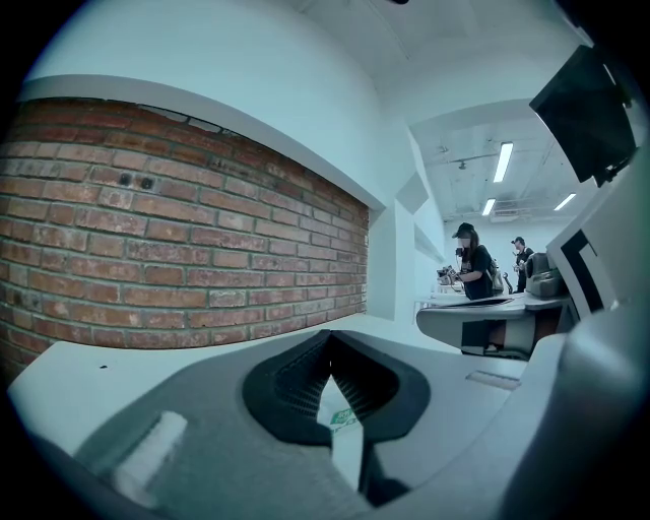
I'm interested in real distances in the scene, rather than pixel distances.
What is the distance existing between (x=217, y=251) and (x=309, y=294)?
0.373m

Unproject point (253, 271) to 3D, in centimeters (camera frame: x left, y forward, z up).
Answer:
(23.0, 45.7, -4.2)

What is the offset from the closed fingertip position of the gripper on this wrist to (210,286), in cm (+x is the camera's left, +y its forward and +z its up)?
(32.9, 25.5, -2.6)

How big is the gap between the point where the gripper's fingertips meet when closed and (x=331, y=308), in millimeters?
627

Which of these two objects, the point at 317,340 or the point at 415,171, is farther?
the point at 415,171

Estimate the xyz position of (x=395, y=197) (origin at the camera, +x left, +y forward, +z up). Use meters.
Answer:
(-0.426, 0.855, 0.375)

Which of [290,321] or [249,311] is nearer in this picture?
[249,311]

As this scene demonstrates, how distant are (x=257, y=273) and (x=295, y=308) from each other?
0.200 meters

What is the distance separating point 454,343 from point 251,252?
1.651 ft

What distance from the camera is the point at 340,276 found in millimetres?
760

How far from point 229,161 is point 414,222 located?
55.67 inches

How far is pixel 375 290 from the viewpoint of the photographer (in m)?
0.900

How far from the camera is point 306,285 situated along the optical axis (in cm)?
60.8

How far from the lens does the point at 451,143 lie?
5.327 feet

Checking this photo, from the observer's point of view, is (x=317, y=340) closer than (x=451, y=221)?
Yes

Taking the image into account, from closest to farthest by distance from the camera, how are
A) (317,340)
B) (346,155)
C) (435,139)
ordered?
(317,340) → (346,155) → (435,139)

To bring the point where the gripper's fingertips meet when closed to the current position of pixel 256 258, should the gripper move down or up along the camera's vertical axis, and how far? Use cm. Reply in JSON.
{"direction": "up", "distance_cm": 5.4}

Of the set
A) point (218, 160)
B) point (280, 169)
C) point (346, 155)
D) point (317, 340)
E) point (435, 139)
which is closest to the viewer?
point (317, 340)

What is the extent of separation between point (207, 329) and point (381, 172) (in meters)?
1.103

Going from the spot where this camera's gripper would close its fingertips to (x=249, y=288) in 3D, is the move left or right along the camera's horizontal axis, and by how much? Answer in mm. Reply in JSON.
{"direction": "left", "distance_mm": 248}

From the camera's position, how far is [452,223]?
3.454m

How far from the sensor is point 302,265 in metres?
0.594

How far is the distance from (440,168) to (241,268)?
11.343ft

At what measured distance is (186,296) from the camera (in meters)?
0.316

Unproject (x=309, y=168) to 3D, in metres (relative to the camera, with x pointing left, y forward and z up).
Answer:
(0.067, 0.559, 0.363)

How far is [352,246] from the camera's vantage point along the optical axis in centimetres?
83.9

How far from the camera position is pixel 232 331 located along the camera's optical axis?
1.302 ft
